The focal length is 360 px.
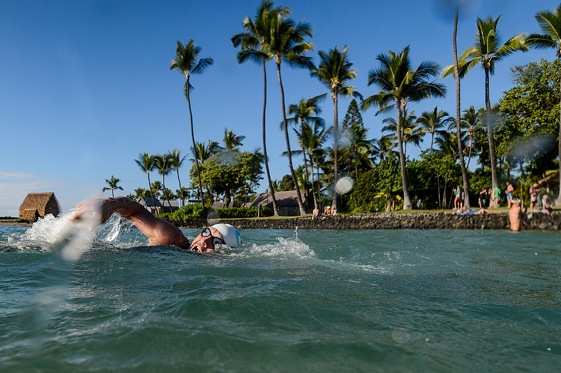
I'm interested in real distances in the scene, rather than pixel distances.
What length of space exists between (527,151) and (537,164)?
1.49 meters

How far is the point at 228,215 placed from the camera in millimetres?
27288

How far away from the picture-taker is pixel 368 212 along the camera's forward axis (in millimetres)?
28653

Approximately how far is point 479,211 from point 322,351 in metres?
17.3

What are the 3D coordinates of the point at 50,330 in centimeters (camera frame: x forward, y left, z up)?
(173, 110, -69)

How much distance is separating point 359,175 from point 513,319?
34.9 metres

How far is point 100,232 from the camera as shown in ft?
20.3

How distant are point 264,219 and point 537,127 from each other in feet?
68.7

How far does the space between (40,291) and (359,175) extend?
35200 millimetres

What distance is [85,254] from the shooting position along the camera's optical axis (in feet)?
12.7

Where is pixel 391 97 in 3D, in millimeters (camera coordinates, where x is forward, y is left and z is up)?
(24098, -7533, 6029)

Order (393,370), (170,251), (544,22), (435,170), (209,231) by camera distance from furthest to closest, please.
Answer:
(435,170) → (544,22) → (209,231) → (170,251) → (393,370)

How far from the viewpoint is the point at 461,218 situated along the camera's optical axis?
1646 cm

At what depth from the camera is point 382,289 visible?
2.94m

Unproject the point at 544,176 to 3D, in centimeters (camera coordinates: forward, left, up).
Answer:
(2565, -1932, 76)

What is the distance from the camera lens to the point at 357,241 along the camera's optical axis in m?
10.5

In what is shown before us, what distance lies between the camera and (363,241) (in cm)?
1018

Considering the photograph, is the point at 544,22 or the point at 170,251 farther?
the point at 544,22

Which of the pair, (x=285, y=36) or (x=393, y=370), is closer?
(x=393, y=370)

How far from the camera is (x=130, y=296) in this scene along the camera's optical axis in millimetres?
2407

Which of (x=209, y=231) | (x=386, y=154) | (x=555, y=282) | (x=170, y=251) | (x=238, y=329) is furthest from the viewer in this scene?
(x=386, y=154)

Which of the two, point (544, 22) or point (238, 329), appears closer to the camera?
point (238, 329)

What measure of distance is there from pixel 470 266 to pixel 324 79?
23.7 meters
